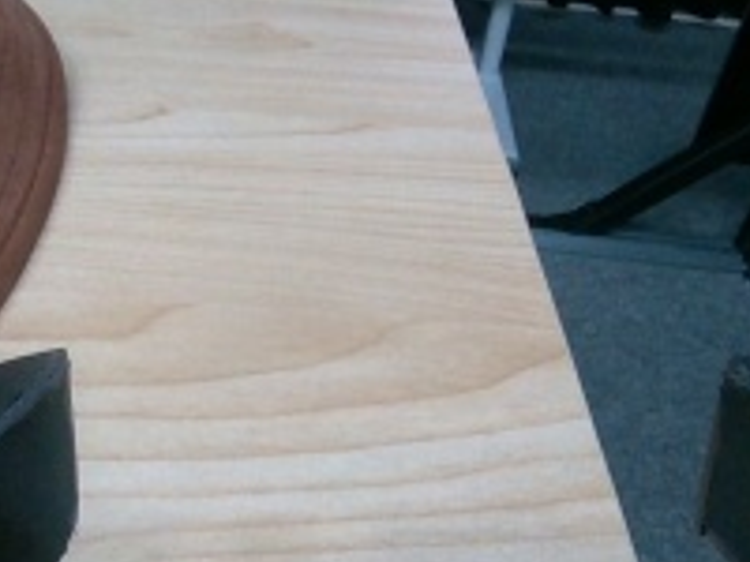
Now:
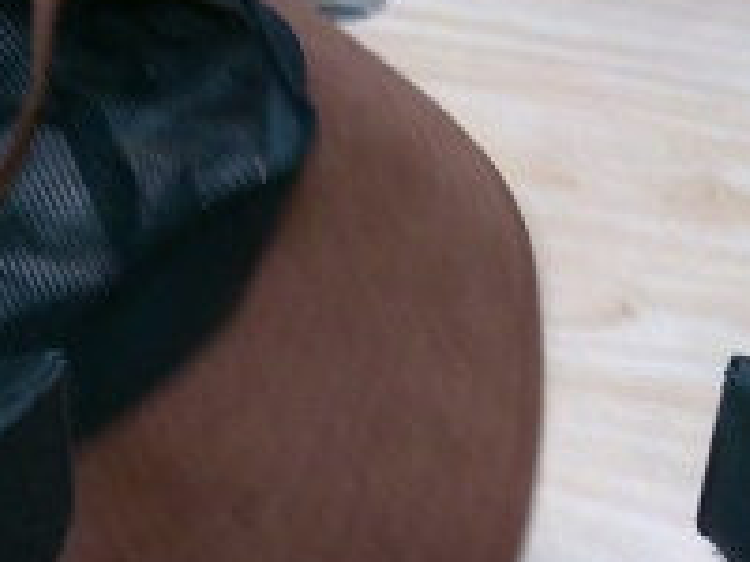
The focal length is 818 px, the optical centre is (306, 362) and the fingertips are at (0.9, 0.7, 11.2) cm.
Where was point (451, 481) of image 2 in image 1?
out of view
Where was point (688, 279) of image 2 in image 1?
[226, 85]
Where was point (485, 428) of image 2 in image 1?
out of view
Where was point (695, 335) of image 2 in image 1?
[227, 121]
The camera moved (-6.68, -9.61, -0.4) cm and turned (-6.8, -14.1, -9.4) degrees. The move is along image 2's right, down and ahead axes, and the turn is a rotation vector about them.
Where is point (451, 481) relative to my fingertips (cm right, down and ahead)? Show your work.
Same point in image 1: out of view, so can't triangulate
Depth ~ 20.5 cm
Right of the camera = (x - centre x) * depth / focal length = (451 - 306) * 20.5 / 818 = 3.6 cm
Down from the camera = (y - centre y) * depth / focal length = (481 - 362) * 20.5 / 818 = 3.0 cm
From the fingertips = (right, down, depth) - fingertips = (3.6, 3.0, 20.5) - (0.9, 0.7, 11.2) = (2.7, 2.3, 9.3) cm
Between the fingers? no
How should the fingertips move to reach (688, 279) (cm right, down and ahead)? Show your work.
Same point in image 1: (226, 85)
Lens distortion: small
Without the rotation = (226, 85) rotated by (6.8, 14.1, 9.4) degrees = (487, -26)
Parallax in y = -26 - 279 = -305 px
Pixels from centre = -26 - 362 = -388 px
Depth = (focal length * move down - pixels from centre * move ahead) / parallax = (818 * (-9.61) - (-388) * (-0.4)) / (-305) = (-7860.98 - 155.2) / (-305) = -8016.18 / (-305) = 26.3 cm
Right of the camera = (x - centre x) * depth / focal length = (688 - 306) * 26.3 / 818 = 12.3 cm
Down from the camera = (y - centre y) * depth / focal length = (279 - 362) * 26.3 / 818 = -2.7 cm
From the fingertips = (right, down, depth) - fingertips = (12.3, -2.7, 26.3) - (0.9, 0.7, 11.2) = (11.4, -3.4, 15.1) cm
Between the fingers? no
